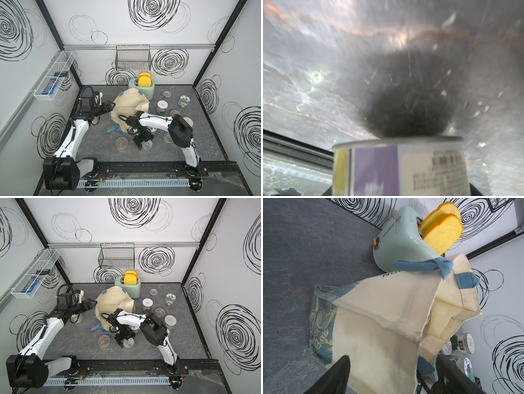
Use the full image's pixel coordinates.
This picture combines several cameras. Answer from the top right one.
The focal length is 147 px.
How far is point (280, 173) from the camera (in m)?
0.234
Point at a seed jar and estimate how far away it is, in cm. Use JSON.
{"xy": [401, 180], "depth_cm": 5.7}
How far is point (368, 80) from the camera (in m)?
0.078
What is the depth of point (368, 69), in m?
0.073
